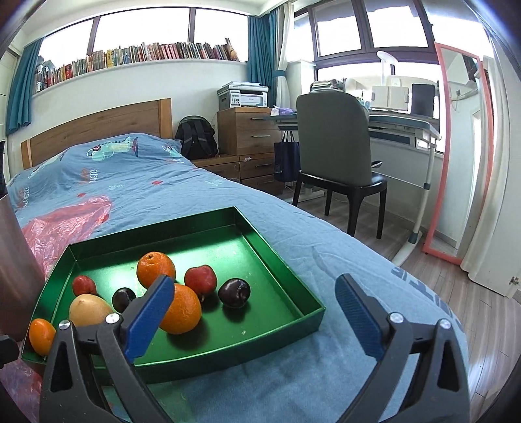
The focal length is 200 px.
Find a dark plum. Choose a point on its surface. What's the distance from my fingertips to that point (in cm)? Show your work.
Where the fingertips would meet: at (256, 273), depth ≈ 12.9 cm
Dark plum: at (233, 293), depth ≈ 17.0 cm
Forward = object depth - fingertip depth = 17.0 - 12.9 = 4.1 cm
Right of the fingertips ≈ -1.9 cm
Down from the fingertips ≈ 3.1 cm
Distance = √(forward² + right² + down²) = √(4.1² + (-1.9)² + 3.1²) = 5.5 cm
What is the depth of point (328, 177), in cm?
94.3
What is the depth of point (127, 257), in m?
0.25
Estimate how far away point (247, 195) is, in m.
0.46
